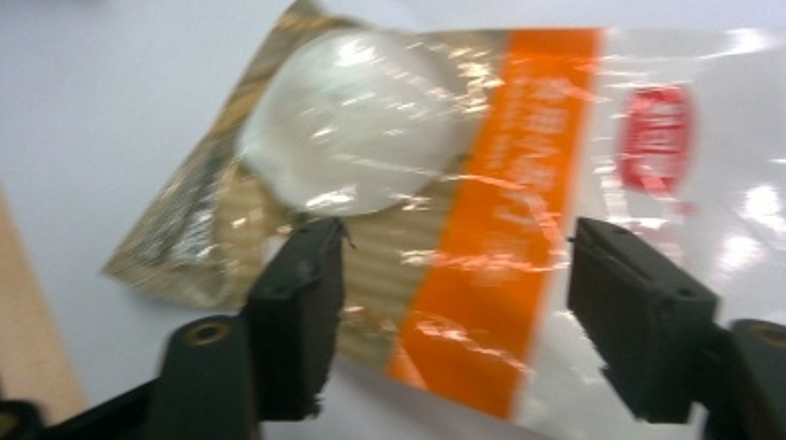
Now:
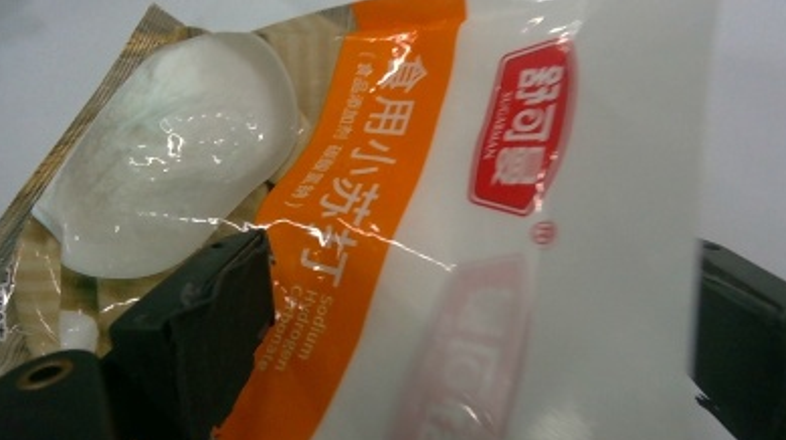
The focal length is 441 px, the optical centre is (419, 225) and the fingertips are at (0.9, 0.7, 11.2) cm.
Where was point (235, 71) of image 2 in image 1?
[408, 65]
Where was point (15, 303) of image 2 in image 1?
[218, 229]
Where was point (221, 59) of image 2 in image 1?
[393, 53]
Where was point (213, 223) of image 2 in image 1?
[429, 175]
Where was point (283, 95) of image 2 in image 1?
[452, 91]
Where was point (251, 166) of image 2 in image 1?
[436, 142]
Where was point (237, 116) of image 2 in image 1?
[420, 100]
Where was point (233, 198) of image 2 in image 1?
[435, 162]
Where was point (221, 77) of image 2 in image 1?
[398, 68]
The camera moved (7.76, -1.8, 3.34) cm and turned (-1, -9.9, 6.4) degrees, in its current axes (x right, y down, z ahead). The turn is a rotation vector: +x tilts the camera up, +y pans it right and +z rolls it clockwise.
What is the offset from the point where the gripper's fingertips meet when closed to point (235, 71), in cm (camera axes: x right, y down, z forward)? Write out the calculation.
Same point in image 1: (408, 65)
Lens distortion: small
Without the rotation = (408, 65) rotated by (1, 9.9, -6.4) degrees = (466, 53)
Shift in x = 466 - 235 = 231 px
Pixels from centre = 466 - 419 = 47 px
Depth = (focal length × move right - pixels from centre × move ahead) / shift = (441 × 7.76 - 47 × 3.34) / 231 = (3422.16 - 156.98) / 231 = 3265.18 / 231 = 14.1 cm
Right of the camera = (x - centre x) × depth / focal length = (235 - 419) × 14.1 / 441 = -5.9 cm
Down from the camera = (y - centre y) × depth / focal length = (71 - 225) × 14.1 / 441 = -4.9 cm
From the fingertips = (right, down, depth) - fingertips = (-5.9, -4.9, 14.1) - (0.9, 0.7, 11.2) = (-6.8, -5.6, 2.9) cm
Is that point where the fingertips would close? no
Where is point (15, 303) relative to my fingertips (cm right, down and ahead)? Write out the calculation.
Same point in image 1: (218, 229)
Lens distortion: small
Without the rotation = (218, 229) rotated by (1, 9.9, -6.4) degrees = (305, 238)
Shift in x = 305 - 15 = 290 px
Pixels from centre = 305 - 419 = -114 px
Depth = (focal length × move right - pixels from centre × move ahead) / shift = (441 × 7.76 - (-114) × 3.34) / 290 = (3422.16 - (-380.76)) / 290 = 3802.92 / 290 = 13.1 cm
Right of the camera = (x - centre x) × depth / focal length = (15 - 419) × 13.1 / 441 = -12.0 cm
Down from the camera = (y - centre y) × depth / focal length = (303 - 225) × 13.1 / 441 = 2.3 cm
From the fingertips = (right, down, depth) - fingertips = (-12.0, 2.3, 13.1) - (0.9, 0.7, 11.2) = (-12.9, 1.6, 1.9) cm
Is that point where the fingertips would close? no
